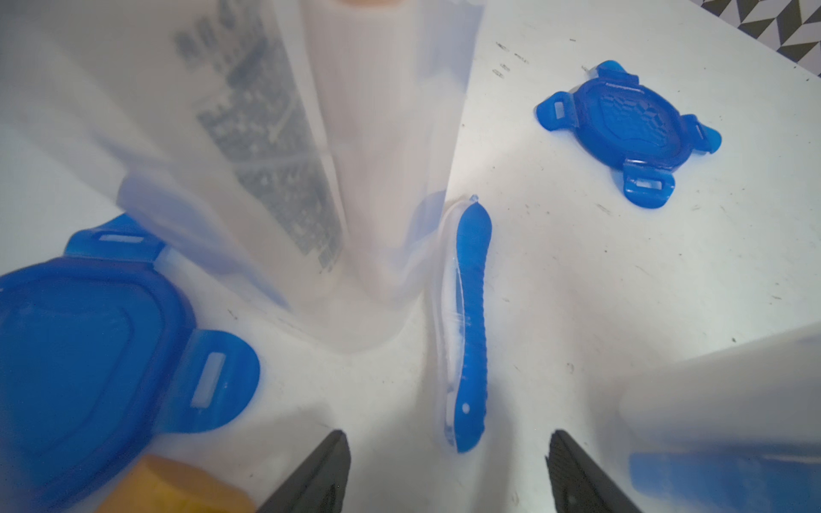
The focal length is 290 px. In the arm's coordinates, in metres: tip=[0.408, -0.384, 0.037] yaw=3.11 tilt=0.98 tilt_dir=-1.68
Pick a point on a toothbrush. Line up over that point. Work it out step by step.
Toothbrush: pixel (471, 319)
Going straight down, the gripper lands at: (431, 438)
Offset right in the image ~ 0.016 m
Offset up in the image ~ 0.042 m
Image right, in the arm's axes = (cos(yaw), sin(yaw)) = (cos(3.11), sin(3.11)) = (-1.000, 0.032)
Image up, in the arm's axes = (-sin(yaw), cos(yaw)) = (-0.032, -1.000)
Move = offset right * image right + offset up * image up = 0.016 * (-1.000, 0.032) + 0.042 * (-0.032, -1.000) = (-0.017, -0.041) m
New position = tip + move = (0.408, -0.384) + (-0.017, -0.041) = (0.391, -0.425) m
Length of the move = sqrt((-0.017)**2 + (-0.041)**2) = 0.044 m
Lined up before the move (within 0.02 m)? 0.044 >= 0.02, so no
